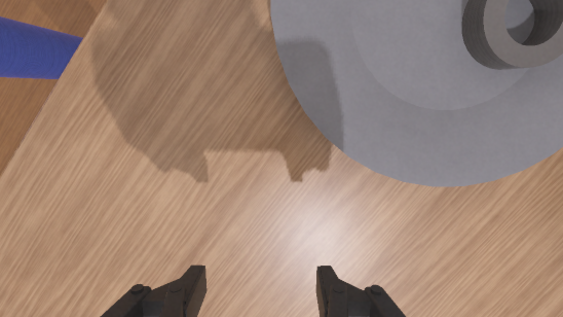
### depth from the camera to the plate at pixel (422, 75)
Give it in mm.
Estimated at 176 mm.

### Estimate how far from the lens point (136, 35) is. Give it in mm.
Roughly 174 mm from the viewpoint.

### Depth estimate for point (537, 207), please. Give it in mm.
The depth is 200 mm.

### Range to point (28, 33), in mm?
466 mm or so.

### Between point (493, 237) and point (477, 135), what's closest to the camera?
point (477, 135)

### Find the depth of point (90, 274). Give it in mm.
209 mm.

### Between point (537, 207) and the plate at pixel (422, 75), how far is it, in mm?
Approximately 124 mm.

